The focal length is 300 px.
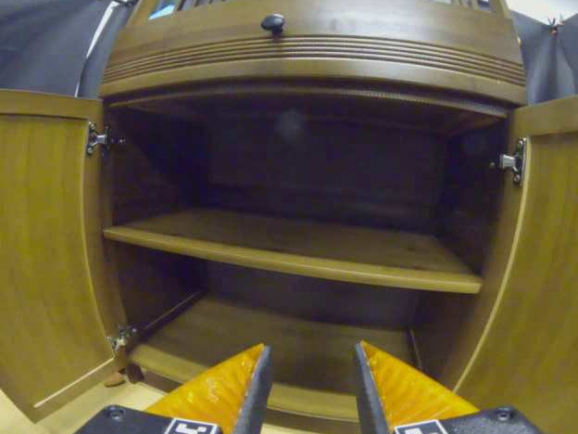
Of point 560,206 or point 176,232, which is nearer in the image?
point 560,206

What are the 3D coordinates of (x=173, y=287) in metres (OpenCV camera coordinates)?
(-0.262, 0.174, 0.616)

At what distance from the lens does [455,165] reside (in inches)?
18.16

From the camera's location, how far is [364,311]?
0.654 m

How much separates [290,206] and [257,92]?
355 mm

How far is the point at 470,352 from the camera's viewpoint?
26.8cm

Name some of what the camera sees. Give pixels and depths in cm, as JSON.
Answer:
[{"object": "brown wooden shoe cabinet", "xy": [311, 59], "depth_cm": 26.9}]

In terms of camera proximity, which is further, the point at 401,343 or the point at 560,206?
the point at 401,343

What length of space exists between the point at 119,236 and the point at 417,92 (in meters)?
0.436

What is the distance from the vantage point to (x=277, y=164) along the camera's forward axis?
2.053 feet

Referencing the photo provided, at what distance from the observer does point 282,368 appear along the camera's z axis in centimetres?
49.5

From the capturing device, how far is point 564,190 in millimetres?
163

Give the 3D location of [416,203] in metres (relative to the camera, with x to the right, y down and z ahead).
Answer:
(0.260, -0.034, 0.567)

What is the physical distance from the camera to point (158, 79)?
31.4 cm

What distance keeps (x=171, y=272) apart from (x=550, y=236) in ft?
2.145

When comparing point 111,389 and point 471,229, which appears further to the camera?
point 111,389

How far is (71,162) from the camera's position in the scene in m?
0.337

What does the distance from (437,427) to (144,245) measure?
393 millimetres
